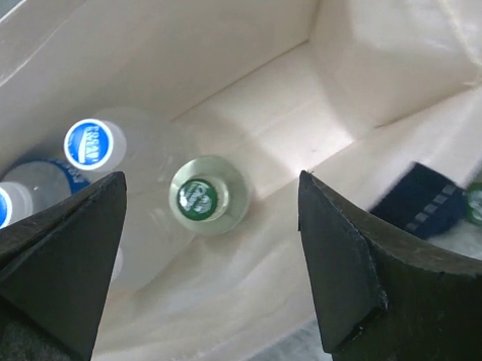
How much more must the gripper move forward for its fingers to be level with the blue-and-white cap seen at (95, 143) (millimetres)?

57

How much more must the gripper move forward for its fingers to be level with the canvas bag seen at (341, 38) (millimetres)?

168

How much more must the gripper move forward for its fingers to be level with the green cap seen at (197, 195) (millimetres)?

51

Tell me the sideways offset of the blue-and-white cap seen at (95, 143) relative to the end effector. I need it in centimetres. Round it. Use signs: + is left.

+7

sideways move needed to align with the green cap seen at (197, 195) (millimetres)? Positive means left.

+12

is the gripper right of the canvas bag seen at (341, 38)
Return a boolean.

False

